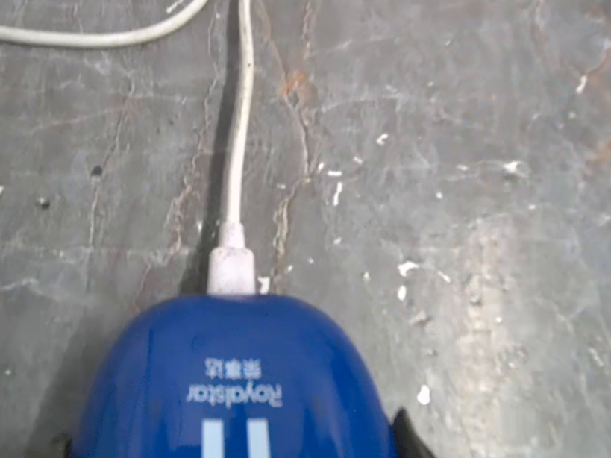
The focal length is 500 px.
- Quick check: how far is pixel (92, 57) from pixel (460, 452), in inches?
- It's about 5.2 in.
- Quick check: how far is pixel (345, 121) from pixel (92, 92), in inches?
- It's about 2.9 in.
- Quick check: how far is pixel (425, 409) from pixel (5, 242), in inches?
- It's about 4.2 in.
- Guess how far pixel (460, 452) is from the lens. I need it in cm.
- That's 12.1 cm.
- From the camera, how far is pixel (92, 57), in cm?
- Looks like 13.6 cm.
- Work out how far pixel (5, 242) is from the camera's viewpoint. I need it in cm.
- 11.6 cm or so.
